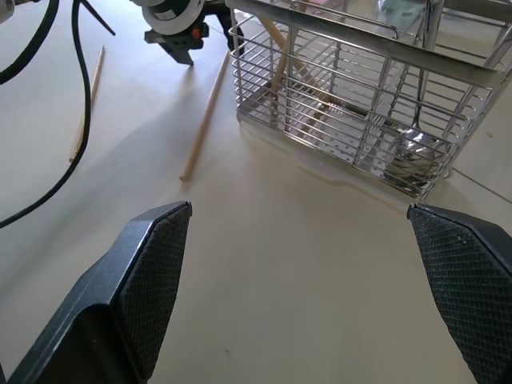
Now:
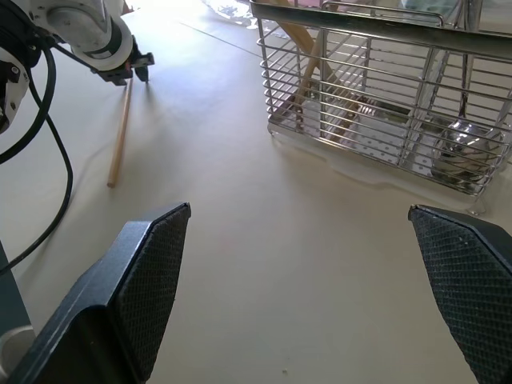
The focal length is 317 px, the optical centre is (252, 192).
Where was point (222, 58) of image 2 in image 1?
hidden
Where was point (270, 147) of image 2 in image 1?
[236, 136]
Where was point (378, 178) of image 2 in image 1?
[335, 175]
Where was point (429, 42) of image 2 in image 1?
[385, 53]
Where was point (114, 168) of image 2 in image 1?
[75, 144]
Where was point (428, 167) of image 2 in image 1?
[381, 169]
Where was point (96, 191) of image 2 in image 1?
[54, 166]
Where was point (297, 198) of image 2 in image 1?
[257, 189]
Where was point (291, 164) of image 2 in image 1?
[255, 155]
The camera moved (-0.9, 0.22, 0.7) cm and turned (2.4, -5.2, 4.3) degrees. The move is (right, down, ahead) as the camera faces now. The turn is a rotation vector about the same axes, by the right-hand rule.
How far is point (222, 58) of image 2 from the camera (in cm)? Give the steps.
In image 1: hidden, so can't triangulate
Depth by eye ≈ 50.5 cm
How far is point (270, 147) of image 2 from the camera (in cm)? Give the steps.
In image 1: (236, 136)
Lens distortion: small
Corrected for the turn = (236, 136) rotated by (-2.4, 5.2, -4.3) degrees = (261, 150)
Shift in x = 261 − 270 = -9 px, too small to triangulate
Depth by eye ≈ 34.2 cm
